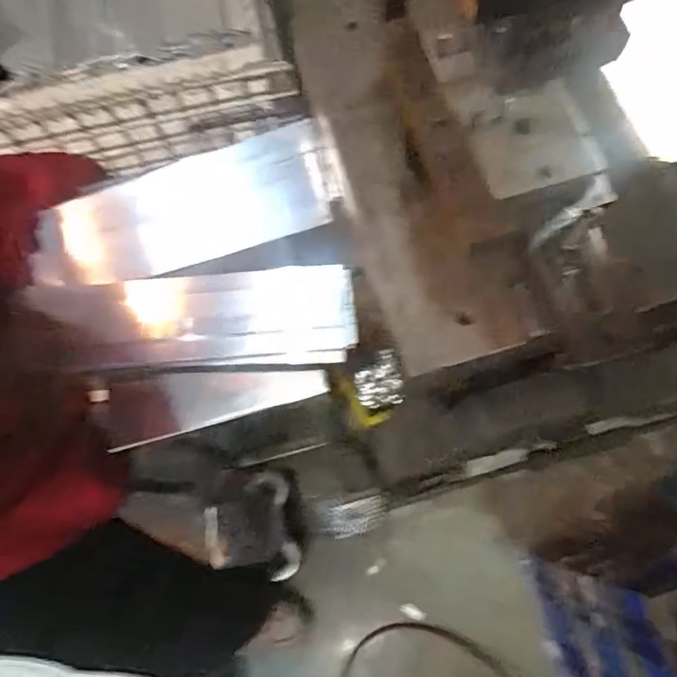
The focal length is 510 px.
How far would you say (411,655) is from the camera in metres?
0.93

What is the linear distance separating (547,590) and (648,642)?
0.30 m

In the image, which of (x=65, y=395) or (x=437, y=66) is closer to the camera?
(x=437, y=66)

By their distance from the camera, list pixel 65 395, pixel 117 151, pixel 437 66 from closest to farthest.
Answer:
pixel 437 66 → pixel 65 395 → pixel 117 151

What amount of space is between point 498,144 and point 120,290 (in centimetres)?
37.3

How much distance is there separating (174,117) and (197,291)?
41.0cm

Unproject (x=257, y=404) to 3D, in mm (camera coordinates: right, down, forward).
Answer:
(-83, 68, 530)

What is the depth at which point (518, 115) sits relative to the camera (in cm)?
35.8

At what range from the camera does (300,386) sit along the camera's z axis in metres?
0.54

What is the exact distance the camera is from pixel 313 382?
534mm

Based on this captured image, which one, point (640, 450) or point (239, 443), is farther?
point (640, 450)

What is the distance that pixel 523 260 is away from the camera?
353mm

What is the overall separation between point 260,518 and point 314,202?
1.843 ft

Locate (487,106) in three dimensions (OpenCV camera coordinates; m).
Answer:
(0.108, -0.167, 0.367)

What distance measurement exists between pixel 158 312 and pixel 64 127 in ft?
1.40

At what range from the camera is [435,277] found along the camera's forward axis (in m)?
0.40

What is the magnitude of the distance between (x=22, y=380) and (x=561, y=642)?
3.077ft

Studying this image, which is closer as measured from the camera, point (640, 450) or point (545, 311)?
point (545, 311)

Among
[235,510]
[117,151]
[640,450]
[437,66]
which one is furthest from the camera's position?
[640,450]

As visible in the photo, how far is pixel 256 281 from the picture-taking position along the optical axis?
0.52 m

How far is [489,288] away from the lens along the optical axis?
0.37 metres

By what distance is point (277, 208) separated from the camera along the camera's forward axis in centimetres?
61.3

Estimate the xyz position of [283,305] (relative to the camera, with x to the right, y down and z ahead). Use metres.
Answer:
(-0.055, -0.033, 0.513)
